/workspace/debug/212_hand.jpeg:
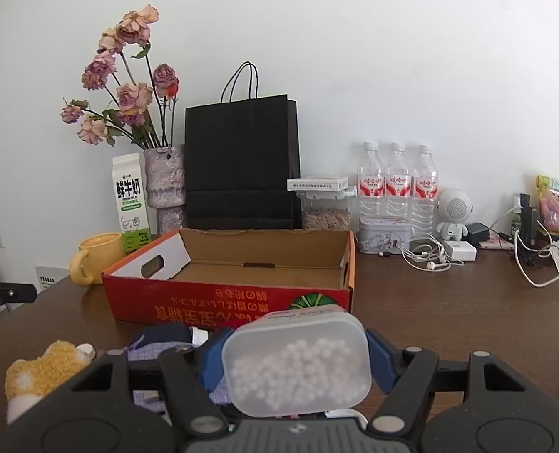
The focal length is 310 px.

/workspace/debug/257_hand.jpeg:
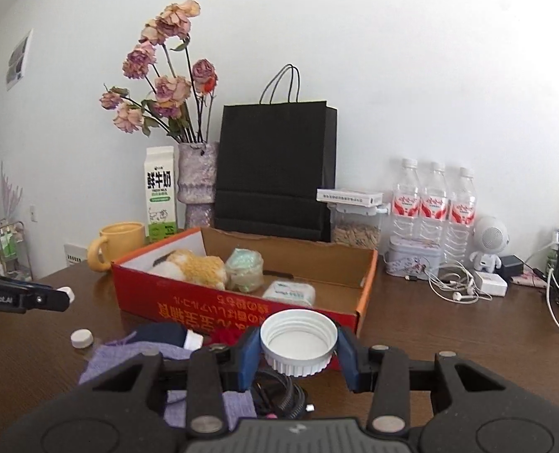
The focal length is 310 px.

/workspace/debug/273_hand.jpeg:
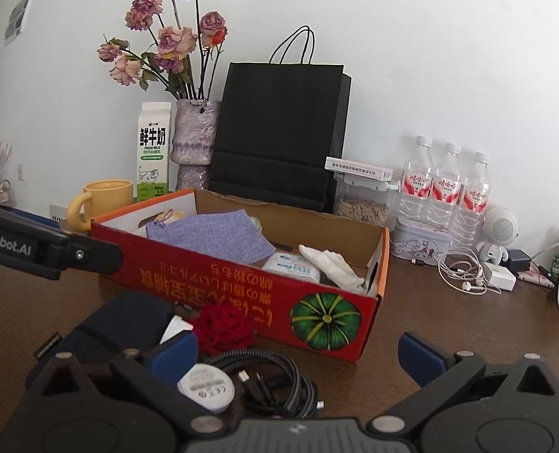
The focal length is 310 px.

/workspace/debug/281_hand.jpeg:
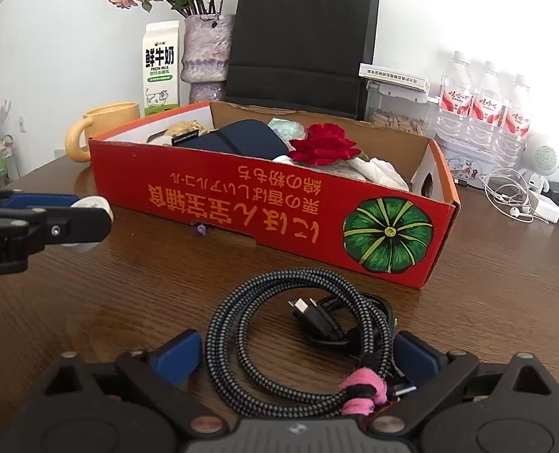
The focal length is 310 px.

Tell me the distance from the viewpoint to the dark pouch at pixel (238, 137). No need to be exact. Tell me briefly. That's 30 centimeters.
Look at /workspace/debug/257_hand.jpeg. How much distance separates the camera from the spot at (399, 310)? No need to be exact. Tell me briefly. About 42 centimeters from the camera.
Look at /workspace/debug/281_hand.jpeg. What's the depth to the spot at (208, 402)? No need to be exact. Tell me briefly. It's roughly 12 centimeters from the lens.
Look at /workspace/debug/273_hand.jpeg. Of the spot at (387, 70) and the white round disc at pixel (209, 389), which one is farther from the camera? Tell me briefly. It would be the spot at (387, 70).
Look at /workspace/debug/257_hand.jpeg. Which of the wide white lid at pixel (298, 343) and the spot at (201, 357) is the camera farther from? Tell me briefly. It would be the wide white lid at pixel (298, 343).
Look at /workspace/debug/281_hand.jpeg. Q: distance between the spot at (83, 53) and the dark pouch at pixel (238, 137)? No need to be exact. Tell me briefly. It's about 97 centimeters.
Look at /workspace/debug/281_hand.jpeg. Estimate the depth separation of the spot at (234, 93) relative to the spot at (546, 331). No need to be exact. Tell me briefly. I'd say 39 centimeters.
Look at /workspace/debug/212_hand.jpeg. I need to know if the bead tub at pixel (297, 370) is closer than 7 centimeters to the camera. no
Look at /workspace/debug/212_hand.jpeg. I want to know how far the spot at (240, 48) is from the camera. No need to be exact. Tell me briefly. It's 70 centimeters away.
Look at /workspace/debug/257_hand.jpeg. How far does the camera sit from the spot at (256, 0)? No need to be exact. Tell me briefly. Somewhere near 69 centimeters.
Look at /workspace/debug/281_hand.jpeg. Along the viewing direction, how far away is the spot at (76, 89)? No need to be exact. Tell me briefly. The depth is 87 centimeters.
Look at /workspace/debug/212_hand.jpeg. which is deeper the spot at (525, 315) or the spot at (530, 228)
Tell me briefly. I'd go with the spot at (530, 228).
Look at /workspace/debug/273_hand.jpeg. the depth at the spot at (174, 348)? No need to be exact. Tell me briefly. About 10 centimeters.
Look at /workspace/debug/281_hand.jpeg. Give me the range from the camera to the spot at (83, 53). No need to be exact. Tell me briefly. I'd say 79 centimeters.
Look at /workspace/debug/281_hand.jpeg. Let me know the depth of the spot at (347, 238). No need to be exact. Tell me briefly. The camera is 21 centimeters from the spot at (347, 238).
